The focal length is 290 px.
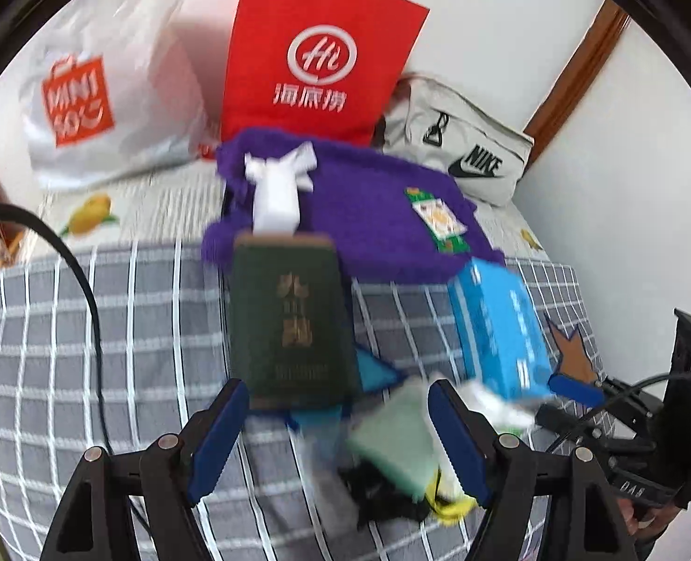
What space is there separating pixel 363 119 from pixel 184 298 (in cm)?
33.8

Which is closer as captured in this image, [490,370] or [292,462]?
[292,462]

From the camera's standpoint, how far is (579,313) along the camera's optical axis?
1.435ft

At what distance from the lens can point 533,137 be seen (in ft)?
1.91

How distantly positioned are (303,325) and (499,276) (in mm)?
224

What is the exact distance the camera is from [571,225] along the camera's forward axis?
1.841 feet

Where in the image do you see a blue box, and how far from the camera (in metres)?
(498, 329), 0.241 metres

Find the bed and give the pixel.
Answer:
(64, 320)

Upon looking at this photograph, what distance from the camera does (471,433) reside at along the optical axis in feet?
0.24

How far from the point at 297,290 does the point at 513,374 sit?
19.8 centimetres

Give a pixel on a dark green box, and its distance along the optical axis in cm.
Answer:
(293,324), 17.0 cm

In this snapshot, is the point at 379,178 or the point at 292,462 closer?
the point at 292,462

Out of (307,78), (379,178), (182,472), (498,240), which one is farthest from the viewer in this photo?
(498,240)

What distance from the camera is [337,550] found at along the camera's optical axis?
138 mm

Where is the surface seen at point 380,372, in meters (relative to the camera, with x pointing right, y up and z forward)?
(0.031, -0.079, 0.237)

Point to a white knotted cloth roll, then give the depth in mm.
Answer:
[278, 189], 241 mm

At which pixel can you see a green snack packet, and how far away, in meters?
(437, 219), 0.379 meters

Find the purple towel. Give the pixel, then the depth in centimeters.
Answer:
[367, 217], 34.6 centimeters

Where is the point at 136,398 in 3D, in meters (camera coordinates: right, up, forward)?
(-0.154, -0.083, 0.156)

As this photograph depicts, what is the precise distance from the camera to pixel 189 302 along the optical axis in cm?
20.8

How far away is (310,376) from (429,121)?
43.0 cm

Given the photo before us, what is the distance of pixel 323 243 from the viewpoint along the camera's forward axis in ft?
0.71

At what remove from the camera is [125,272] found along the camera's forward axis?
19.3 cm
